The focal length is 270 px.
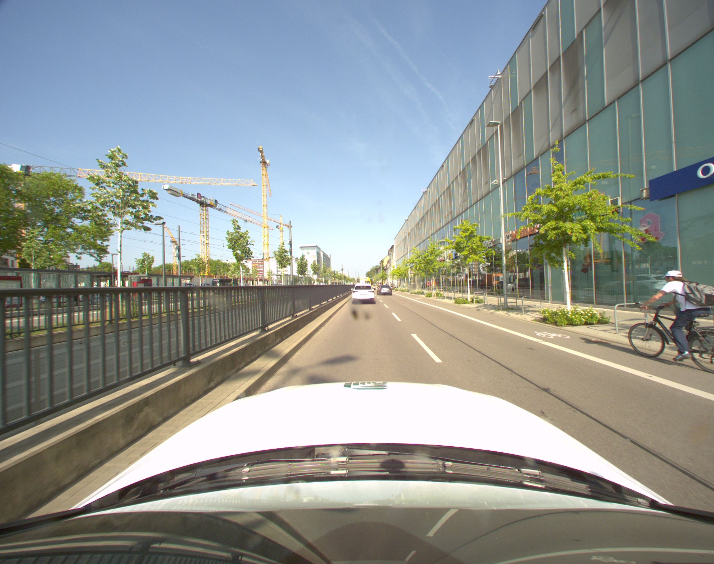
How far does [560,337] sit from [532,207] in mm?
5859

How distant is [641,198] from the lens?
10.6 m

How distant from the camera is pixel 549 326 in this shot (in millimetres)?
9392

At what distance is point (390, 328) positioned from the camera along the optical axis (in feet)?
29.9

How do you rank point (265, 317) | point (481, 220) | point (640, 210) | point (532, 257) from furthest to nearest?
point (481, 220) → point (532, 257) → point (640, 210) → point (265, 317)

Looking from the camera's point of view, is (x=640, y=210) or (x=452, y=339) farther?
(x=640, y=210)

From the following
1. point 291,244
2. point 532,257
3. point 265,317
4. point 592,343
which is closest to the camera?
point 265,317

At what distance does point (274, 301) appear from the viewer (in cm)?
675

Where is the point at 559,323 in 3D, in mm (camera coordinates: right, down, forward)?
(6962, 1519, 9424)

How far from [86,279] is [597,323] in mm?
34412

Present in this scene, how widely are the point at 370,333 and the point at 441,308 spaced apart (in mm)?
9060

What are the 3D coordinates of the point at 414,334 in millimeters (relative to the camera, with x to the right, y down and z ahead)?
(1576, 1596, 7980)

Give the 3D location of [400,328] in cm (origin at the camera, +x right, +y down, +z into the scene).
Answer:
(128, 161, 896)

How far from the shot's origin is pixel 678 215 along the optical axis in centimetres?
947

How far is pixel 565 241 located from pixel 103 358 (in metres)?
12.7

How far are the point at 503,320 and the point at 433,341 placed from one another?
547 cm

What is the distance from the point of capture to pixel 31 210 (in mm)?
32305

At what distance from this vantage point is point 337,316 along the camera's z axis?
12.9 m

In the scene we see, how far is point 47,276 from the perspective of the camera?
19.9 m

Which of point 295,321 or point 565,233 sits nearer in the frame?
point 295,321

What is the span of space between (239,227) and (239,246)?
1.42 m

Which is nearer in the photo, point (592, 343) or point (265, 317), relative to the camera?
point (265, 317)

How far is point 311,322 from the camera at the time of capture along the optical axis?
982 cm
